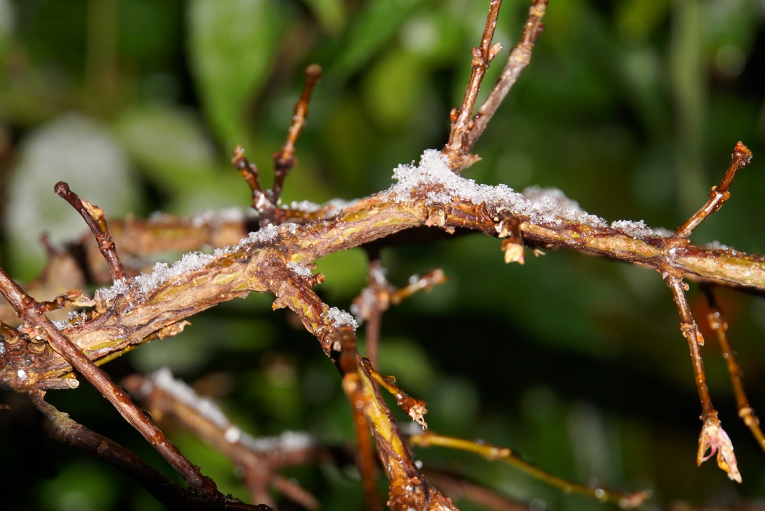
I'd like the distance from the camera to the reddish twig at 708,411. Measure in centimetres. 15.0 centimetres
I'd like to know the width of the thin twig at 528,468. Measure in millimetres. 2 millimetres
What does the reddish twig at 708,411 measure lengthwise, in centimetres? 3.5 centimetres
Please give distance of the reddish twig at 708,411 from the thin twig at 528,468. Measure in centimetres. 7.0 centimetres
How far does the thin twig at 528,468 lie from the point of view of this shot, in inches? 8.3 inches
